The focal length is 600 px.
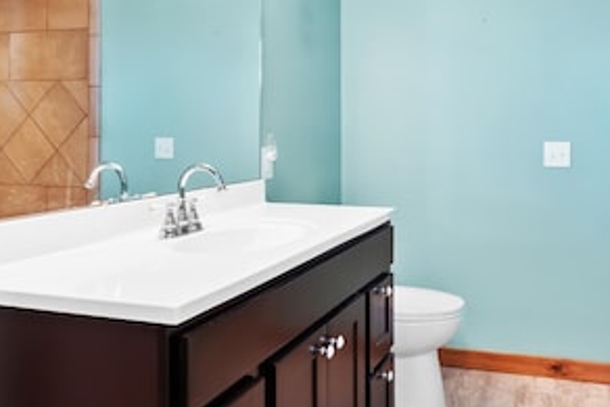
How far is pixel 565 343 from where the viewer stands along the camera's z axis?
2.75 m

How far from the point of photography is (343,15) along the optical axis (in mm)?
3045

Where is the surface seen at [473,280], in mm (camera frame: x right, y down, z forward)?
(834, 372, 2906)

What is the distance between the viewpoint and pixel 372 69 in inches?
119

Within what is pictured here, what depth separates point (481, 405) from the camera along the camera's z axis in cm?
257

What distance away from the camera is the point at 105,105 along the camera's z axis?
1.81 meters

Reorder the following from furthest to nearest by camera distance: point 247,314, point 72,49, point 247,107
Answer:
point 247,107 → point 72,49 → point 247,314

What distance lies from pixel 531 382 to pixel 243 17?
206cm

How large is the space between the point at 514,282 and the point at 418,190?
643 millimetres

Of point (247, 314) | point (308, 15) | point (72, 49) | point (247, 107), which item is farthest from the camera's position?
point (308, 15)

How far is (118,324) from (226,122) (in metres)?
1.15

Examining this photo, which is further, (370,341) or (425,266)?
(425,266)

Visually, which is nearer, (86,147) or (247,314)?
(247,314)

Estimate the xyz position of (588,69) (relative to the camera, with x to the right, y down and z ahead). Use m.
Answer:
(1.31, -0.62, 2.56)

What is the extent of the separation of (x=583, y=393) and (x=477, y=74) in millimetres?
1540

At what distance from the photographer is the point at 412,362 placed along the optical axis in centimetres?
248

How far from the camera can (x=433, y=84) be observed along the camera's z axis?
2.89 metres

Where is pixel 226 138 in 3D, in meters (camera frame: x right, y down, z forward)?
(-0.26, -0.24, 2.19)

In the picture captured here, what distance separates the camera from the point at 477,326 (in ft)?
9.58

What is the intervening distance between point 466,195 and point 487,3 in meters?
0.94

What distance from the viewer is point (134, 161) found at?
1865 millimetres

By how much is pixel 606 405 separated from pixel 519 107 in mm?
1365

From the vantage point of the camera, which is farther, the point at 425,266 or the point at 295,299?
the point at 425,266
